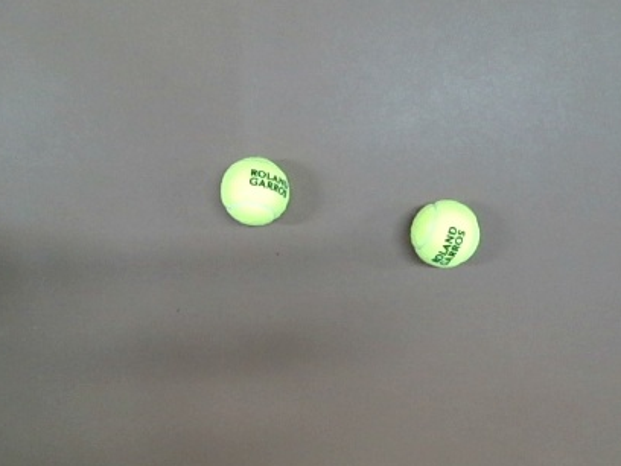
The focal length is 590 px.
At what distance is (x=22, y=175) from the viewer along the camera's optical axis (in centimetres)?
65.7

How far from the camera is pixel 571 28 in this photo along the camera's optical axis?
59.3cm

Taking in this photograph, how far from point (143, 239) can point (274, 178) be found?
17.2 cm

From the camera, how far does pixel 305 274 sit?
645 mm

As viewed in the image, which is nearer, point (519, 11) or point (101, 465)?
point (519, 11)

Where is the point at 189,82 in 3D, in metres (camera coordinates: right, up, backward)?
(-0.124, 0.153, -0.632)

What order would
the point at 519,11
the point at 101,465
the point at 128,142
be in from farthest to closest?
the point at 101,465, the point at 128,142, the point at 519,11

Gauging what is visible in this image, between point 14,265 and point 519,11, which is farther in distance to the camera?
point 14,265

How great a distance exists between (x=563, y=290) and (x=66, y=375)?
56.8 cm

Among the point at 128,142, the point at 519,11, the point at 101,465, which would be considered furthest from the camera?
the point at 101,465

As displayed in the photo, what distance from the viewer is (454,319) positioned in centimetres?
63.7

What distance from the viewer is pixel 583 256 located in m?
0.617

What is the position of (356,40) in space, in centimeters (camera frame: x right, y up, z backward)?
(4.8, 19.4, -61.2)

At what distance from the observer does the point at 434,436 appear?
654 mm

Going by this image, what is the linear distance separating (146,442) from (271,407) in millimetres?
154

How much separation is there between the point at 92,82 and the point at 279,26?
20.3 centimetres

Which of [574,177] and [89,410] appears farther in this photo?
[89,410]

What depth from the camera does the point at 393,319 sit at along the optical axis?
2.108 feet

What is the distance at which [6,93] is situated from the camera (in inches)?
25.53

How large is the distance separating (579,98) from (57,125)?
545 mm

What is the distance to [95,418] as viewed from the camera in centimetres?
68.4

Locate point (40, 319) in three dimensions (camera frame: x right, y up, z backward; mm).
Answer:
(-303, -98, -675)

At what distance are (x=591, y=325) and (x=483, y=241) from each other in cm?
15.5
